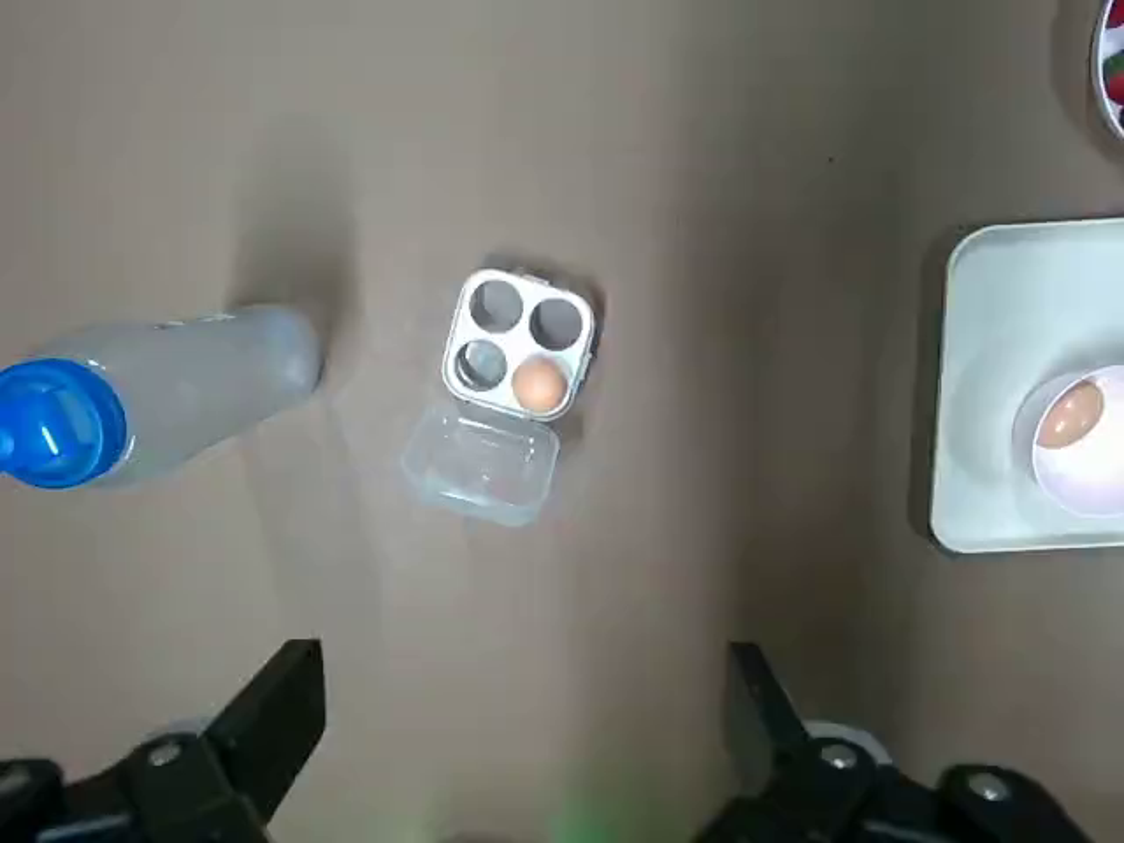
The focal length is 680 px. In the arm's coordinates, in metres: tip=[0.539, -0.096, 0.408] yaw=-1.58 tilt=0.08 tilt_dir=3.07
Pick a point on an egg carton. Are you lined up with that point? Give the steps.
Egg carton: at (513, 317)
Where the gripper would land: (564, 396)
Gap right in the picture ≈ -0.040 m
Gap up in the picture ≈ 0.059 m
Picture right, in the arm's axes = (cos(yaw), sin(yaw)) = (cos(-1.58), sin(-1.58)) = (-0.009, -1.000)
Picture up, in the arm's axes = (-sin(yaw), cos(yaw)) = (1.000, -0.009)
Move = gap right · picture right + gap up · picture up = -0.040 · (-0.009, -1.000) + 0.059 · (1.000, -0.009) = (0.059, 0.039) m
New position = tip + move = (0.539, -0.096) + (0.059, 0.039) = (0.598, -0.057) m
Distance to move = √(0.059² + 0.039²) = 0.071 m
Lined up (within 0.02 m)? 0.071 ≥ 0.02, so no
